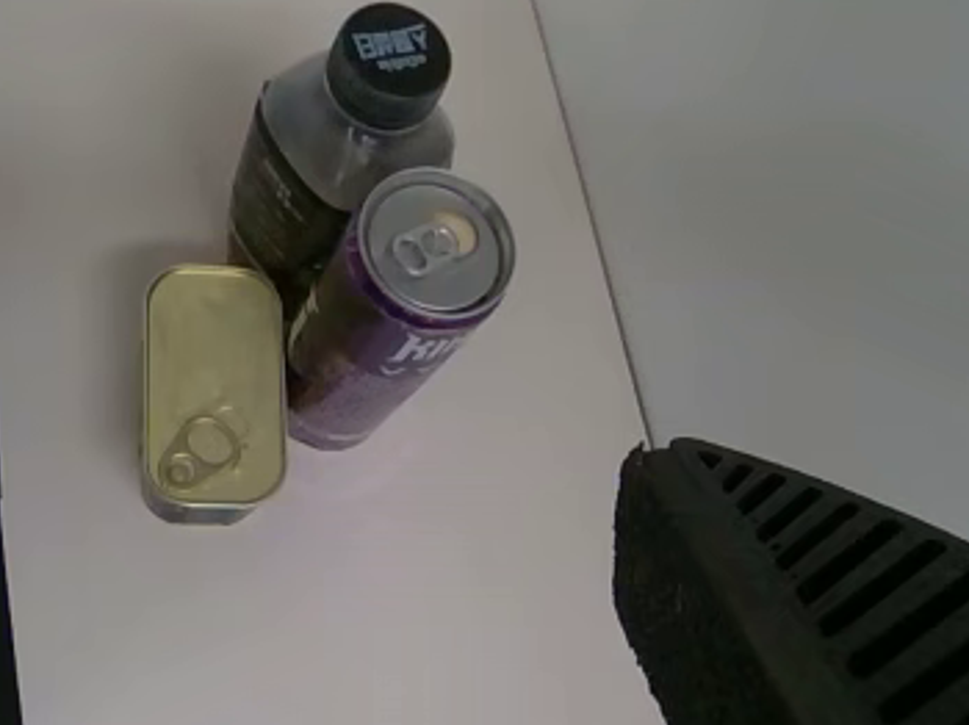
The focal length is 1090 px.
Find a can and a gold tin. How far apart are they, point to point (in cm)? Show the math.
Can: pixel (419, 269), depth ≈ 35.1 cm
Gold tin: pixel (217, 358), depth ≈ 43.6 cm
Offset in the image plane ≈ 7.7 cm
Depth offset = 43.6 - 35.1 = 8.5 cm
Distance = √(offset in the image plane² + depth offset²) = √(7.7² + 8.5²) = 11.5 cm
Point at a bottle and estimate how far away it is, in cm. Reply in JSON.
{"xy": [352, 117], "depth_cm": 36.9}
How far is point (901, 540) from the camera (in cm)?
8.3
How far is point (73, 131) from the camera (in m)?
0.506
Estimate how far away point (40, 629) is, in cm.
43.3
